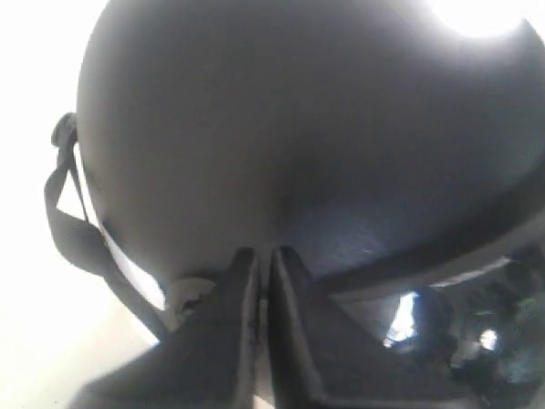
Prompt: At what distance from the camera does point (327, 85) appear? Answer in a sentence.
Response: Along the camera's viewing axis, point (327, 85) is 4.9 inches out.

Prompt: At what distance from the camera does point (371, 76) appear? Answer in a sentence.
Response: Along the camera's viewing axis, point (371, 76) is 4.8 inches out.

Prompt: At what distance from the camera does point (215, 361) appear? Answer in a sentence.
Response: Along the camera's viewing axis, point (215, 361) is 2.6 inches out.

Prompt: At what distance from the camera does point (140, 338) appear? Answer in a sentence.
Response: Along the camera's viewing axis, point (140, 338) is 17.8 inches out.

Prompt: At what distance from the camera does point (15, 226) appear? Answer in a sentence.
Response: Along the camera's viewing axis, point (15, 226) is 18.0 inches out.

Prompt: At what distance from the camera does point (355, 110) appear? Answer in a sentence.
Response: Along the camera's viewing axis, point (355, 110) is 4.8 inches out.

